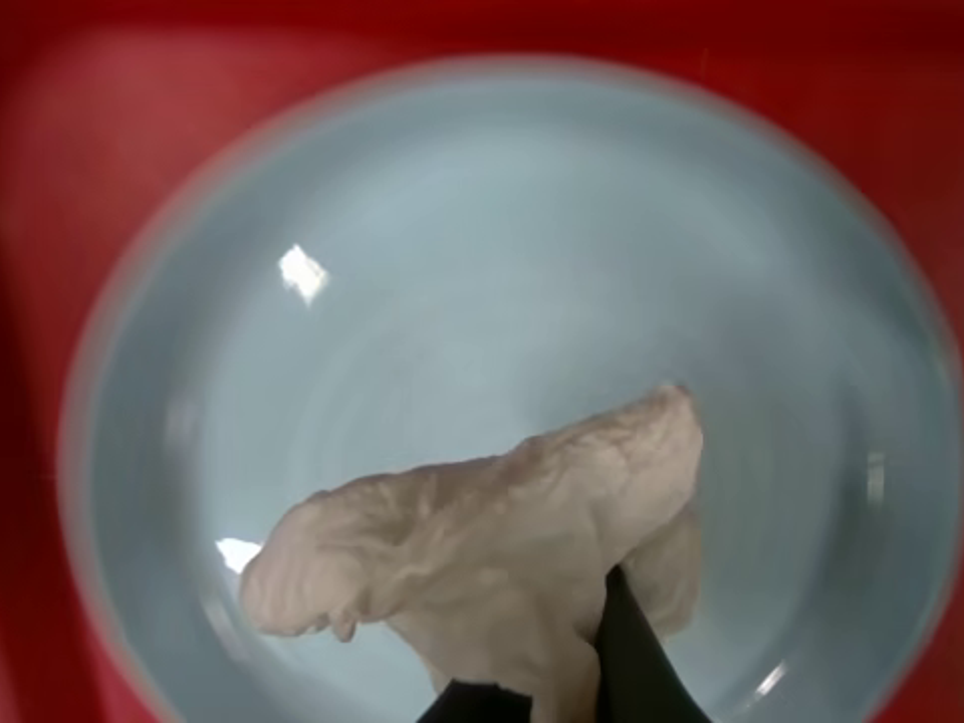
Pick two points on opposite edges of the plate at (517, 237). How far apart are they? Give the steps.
Actual size ≈ 19.7 cm
Opposite edges: (71, 390), (960, 390)
Size in the image = 960 - 71 = 889 px
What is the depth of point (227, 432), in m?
0.139
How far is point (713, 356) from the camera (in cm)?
13.8
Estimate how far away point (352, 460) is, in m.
0.143
